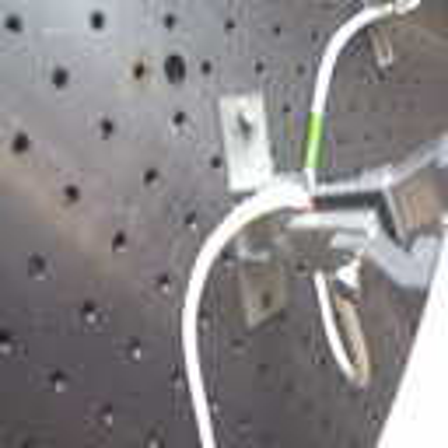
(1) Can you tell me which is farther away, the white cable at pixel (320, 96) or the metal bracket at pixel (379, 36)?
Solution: The metal bracket
